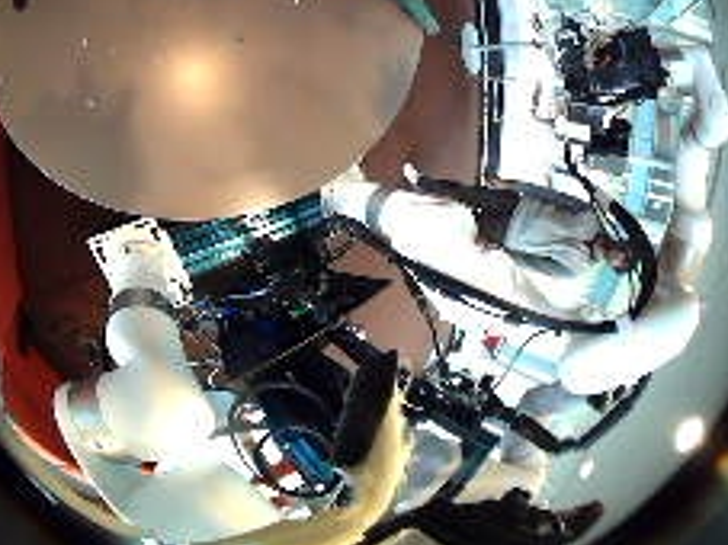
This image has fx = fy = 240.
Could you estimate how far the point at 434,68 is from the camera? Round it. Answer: Approx. 1.5 metres
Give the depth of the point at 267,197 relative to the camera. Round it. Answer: Approx. 0.4 metres
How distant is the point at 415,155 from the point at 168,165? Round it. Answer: Approx. 1.9 metres
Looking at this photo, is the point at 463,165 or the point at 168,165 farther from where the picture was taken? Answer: The point at 463,165
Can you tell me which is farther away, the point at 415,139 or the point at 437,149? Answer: The point at 437,149
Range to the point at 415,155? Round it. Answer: Approx. 1.8 metres
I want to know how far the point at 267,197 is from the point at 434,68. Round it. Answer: Approx. 2.1 metres
